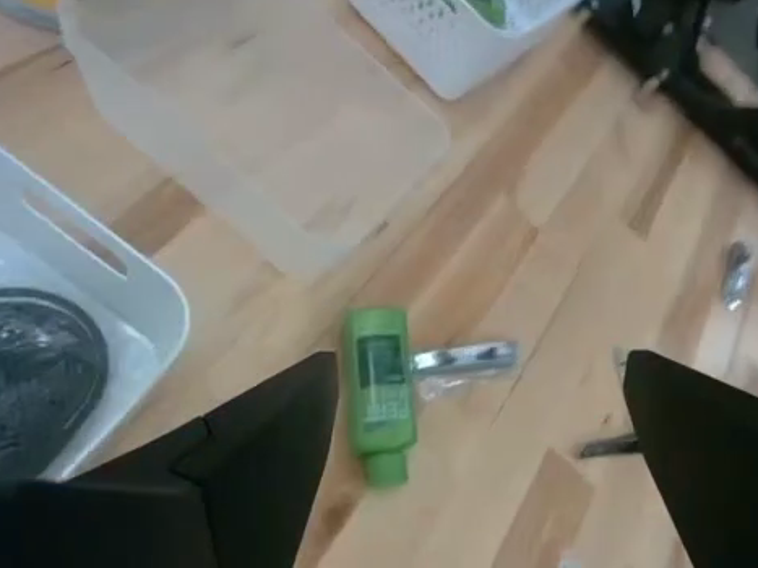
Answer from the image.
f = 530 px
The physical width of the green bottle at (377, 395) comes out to 0.04 metres.
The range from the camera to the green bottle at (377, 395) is 0.29 metres.
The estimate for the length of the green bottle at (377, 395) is 0.10 metres.
